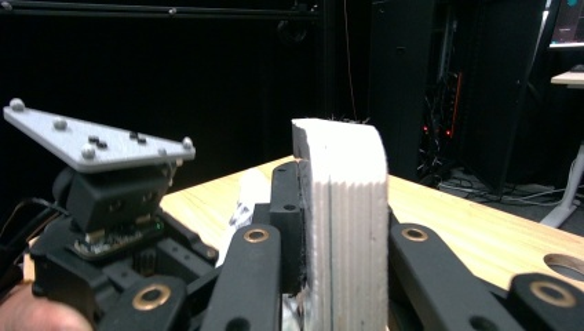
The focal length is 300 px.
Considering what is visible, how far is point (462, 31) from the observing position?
5.610ft

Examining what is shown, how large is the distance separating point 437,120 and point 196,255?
1886mm

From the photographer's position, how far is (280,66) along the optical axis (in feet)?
4.76

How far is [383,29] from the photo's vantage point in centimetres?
150.0

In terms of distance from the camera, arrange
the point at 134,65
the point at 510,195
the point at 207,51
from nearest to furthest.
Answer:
1. the point at 134,65
2. the point at 207,51
3. the point at 510,195

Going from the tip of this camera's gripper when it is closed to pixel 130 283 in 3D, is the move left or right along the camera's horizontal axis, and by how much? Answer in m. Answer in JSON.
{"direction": "left", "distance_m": 0.083}

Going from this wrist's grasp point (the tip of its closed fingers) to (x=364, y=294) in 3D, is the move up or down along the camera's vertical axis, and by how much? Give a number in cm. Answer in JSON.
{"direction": "down", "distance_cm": 2.1}

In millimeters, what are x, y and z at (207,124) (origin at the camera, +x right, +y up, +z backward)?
(-359, 173, -1277)

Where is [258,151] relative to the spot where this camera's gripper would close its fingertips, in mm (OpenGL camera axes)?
(-171, 77, -1355)

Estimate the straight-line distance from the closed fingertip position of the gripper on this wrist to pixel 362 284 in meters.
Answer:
0.05

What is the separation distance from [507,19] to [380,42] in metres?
0.59

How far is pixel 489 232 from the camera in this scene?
1.369 ft

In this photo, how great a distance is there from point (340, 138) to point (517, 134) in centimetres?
184.9

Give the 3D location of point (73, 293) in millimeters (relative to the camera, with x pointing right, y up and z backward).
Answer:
(-99, -58, -134)

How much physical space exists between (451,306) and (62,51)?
1.21 meters

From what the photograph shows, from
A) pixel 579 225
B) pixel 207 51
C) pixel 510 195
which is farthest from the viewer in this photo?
pixel 510 195

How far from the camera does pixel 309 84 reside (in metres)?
1.57

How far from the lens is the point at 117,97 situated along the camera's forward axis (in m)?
1.04

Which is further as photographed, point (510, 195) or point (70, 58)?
point (510, 195)

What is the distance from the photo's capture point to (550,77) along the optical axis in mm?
1422

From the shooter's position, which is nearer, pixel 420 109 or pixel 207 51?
pixel 207 51

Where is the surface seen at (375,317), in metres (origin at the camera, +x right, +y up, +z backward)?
(0.018, -0.033, -0.064)

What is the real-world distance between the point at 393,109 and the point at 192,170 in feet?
3.47

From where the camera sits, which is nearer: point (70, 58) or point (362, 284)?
point (362, 284)

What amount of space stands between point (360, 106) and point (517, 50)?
29.14 inches

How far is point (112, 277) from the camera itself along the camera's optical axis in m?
0.14

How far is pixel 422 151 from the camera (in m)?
1.74
